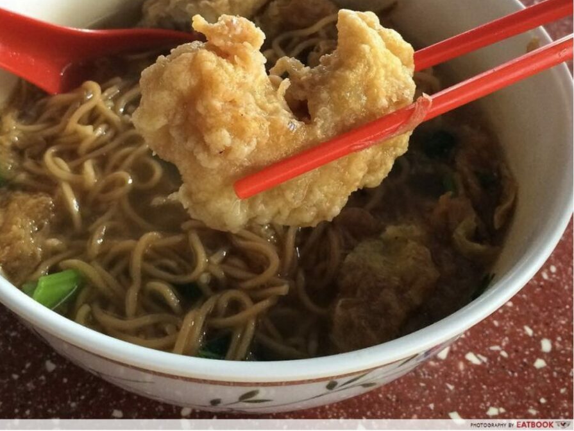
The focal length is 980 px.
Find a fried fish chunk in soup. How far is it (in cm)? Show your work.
Location: (261, 123)
Endpoints: (146, 140), (412, 92)
Size in the image = sqrt((412 - 146)^2 + (140 - 92)^2) = 270 px
True size ≈ 6.5 cm
Distance = focal length * true size / size in the image = 980 * 6.5 / 270 = 23.6 cm
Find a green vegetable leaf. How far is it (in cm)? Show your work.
Location: (54, 288)
Endpoints: (27, 294), (83, 280)
Size in the image = sqrt((83 - 27)^2 + (294 - 280)^2) = 58 px
True size ≈ 1.6 cm
Distance = focal length * true size / size in the image = 980 * 1.6 / 58 = 27.0 cm
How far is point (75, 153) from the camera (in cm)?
30.8
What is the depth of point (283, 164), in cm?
23.2
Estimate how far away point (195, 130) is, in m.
0.235
